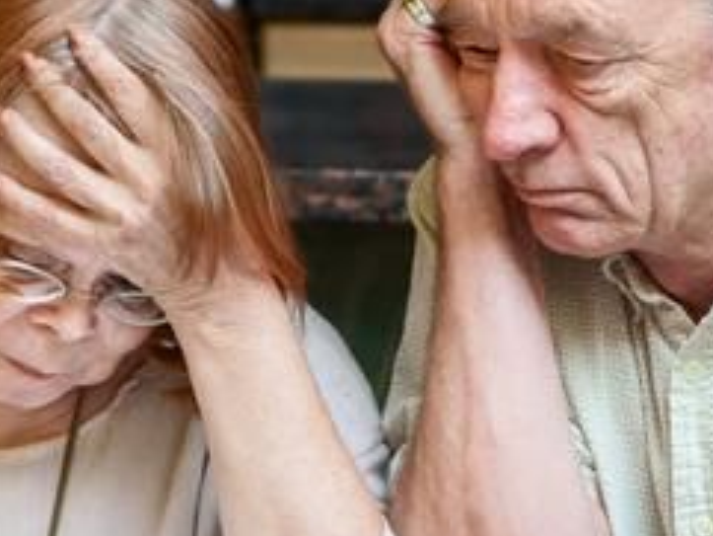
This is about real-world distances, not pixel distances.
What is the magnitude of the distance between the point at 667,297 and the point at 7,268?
1.43 ft

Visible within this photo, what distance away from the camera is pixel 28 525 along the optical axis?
1873 millimetres

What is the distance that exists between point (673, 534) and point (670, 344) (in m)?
0.12

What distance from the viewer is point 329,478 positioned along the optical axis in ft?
5.66

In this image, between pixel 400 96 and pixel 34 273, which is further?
pixel 400 96

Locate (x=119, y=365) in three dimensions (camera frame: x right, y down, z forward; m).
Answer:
(-0.15, 0.06, 1.83)

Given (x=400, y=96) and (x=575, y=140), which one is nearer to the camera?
(x=575, y=140)

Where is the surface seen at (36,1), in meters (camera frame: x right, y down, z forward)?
(-0.19, -0.16, 1.72)

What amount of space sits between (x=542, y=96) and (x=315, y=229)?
0.99 meters

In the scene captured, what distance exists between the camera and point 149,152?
5.50ft

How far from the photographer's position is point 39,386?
174 cm

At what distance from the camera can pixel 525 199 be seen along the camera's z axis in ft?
5.75

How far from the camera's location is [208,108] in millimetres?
1706

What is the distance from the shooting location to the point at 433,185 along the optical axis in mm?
1897

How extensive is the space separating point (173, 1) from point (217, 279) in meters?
0.17

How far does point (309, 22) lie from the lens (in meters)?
5.11

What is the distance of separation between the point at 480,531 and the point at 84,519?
0.27 metres

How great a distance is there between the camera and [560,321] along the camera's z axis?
189 centimetres

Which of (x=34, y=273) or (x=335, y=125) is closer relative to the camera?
(x=34, y=273)

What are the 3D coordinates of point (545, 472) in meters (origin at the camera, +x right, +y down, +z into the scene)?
(0.12, 0.13, 1.79)

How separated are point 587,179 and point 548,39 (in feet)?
0.30
